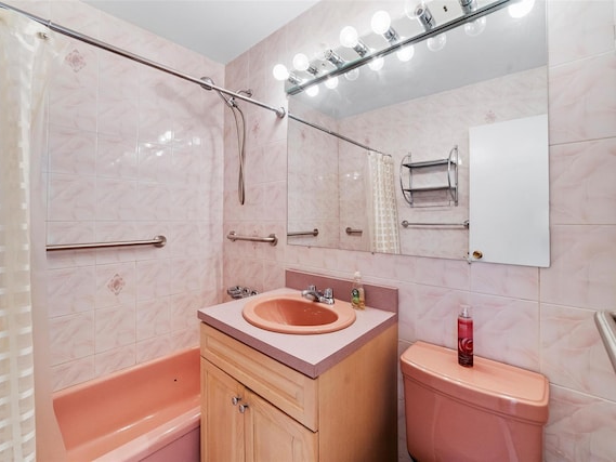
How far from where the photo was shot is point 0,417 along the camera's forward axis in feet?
2.81

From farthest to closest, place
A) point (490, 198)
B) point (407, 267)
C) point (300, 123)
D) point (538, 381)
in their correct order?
1. point (300, 123)
2. point (407, 267)
3. point (490, 198)
4. point (538, 381)

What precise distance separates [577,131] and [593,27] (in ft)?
0.90

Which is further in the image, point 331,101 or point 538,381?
point 331,101

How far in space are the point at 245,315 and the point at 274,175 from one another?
0.83 metres

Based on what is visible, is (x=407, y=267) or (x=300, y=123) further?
(x=300, y=123)

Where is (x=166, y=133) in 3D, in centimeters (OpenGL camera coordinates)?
(-83, 58, -168)

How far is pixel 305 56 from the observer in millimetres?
1387

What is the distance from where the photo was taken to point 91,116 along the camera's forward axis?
4.70 feet

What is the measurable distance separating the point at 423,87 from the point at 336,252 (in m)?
0.76

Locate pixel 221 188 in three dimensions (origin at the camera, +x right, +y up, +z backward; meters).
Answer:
(-0.59, 0.29, -1.94)

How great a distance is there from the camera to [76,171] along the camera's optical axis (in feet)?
4.58

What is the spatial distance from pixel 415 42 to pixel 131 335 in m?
1.98

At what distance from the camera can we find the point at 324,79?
1.37m

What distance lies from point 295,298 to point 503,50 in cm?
119

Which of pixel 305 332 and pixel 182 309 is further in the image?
pixel 182 309

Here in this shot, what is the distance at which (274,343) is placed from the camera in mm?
819

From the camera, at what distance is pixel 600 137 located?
69cm

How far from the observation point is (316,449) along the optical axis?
28.5 inches

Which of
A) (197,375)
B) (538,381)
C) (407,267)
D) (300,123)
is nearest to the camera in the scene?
(538,381)

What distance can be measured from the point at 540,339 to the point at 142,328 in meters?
1.83

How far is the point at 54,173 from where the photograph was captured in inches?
52.9

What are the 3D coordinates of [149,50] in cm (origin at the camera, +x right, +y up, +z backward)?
(-89, 103, -161)
